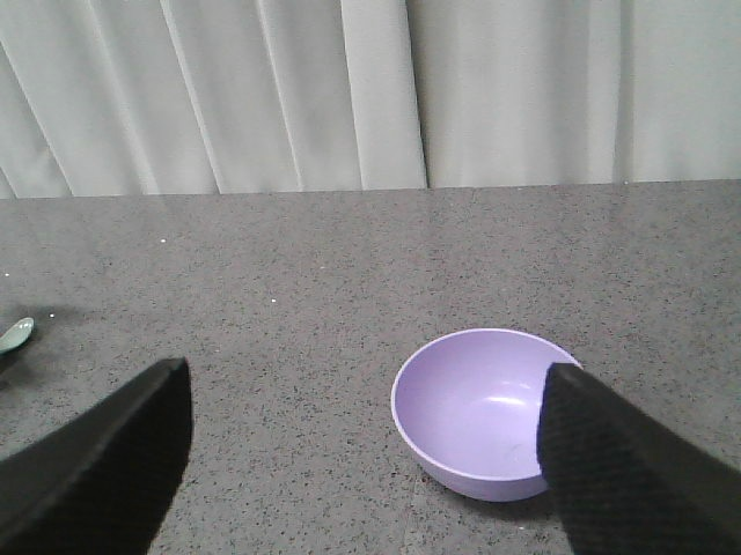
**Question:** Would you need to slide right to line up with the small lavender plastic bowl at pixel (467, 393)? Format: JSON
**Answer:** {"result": true}

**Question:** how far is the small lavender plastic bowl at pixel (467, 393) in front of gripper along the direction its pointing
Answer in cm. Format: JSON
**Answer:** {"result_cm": 27}

